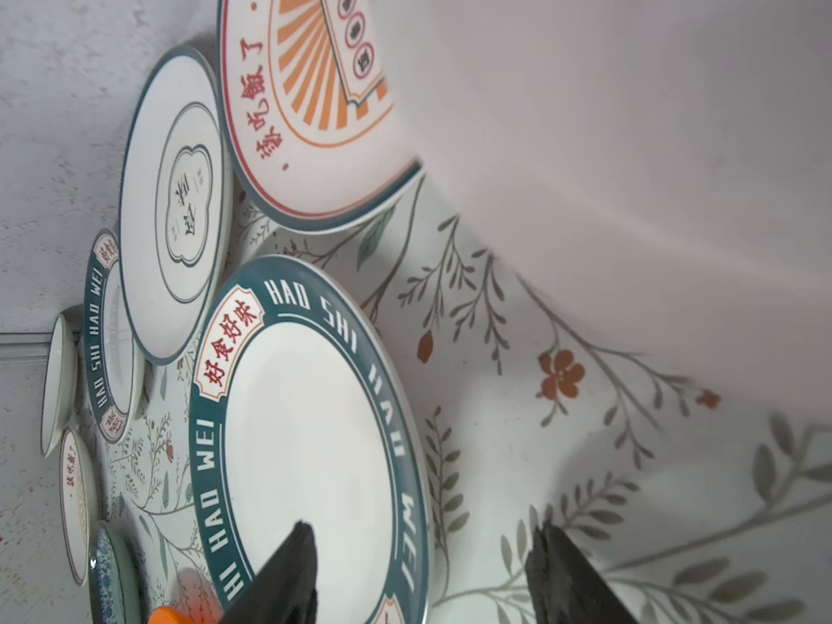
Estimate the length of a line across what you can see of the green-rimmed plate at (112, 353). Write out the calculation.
Actual size ≈ 17.8 cm
Opposite edges: (100, 231), (122, 435)
Size in the image = √((122 − 100)² + (435 − 231)²) = 205 px
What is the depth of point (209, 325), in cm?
20.6
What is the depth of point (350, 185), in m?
0.140
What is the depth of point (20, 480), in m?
0.545
